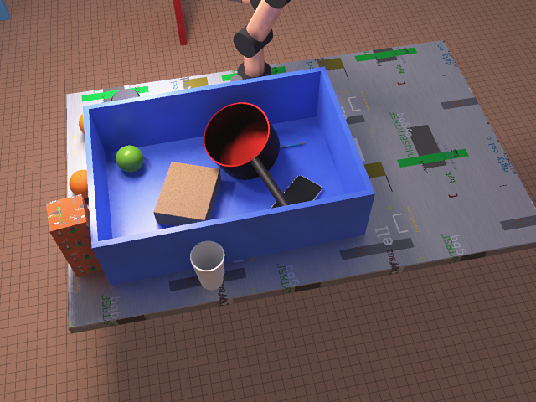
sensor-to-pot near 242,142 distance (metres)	1.51
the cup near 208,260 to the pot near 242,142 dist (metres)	0.35
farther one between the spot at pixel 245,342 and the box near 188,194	spot at pixel 245,342
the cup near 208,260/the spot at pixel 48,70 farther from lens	spot at pixel 48,70
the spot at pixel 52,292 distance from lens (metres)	1.99
